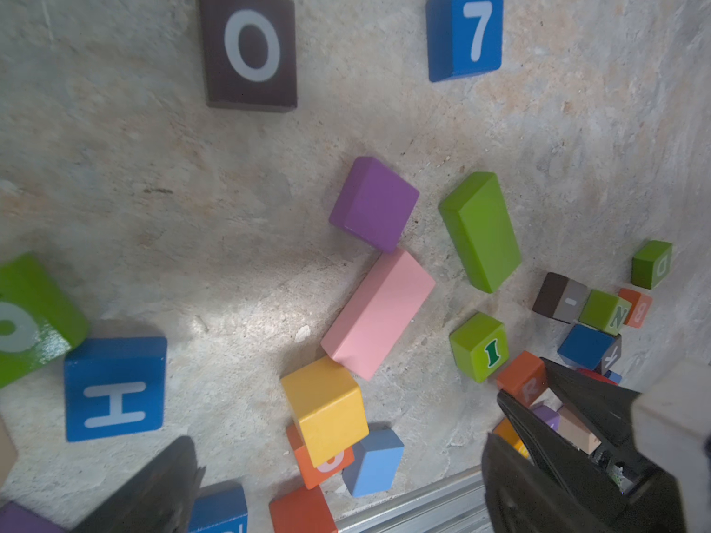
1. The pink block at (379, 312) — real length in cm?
5.7 cm.
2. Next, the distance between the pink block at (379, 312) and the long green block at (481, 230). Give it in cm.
6.9 cm.
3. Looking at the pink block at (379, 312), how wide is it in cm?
3.2 cm.
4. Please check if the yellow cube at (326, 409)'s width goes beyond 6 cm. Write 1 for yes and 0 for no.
0
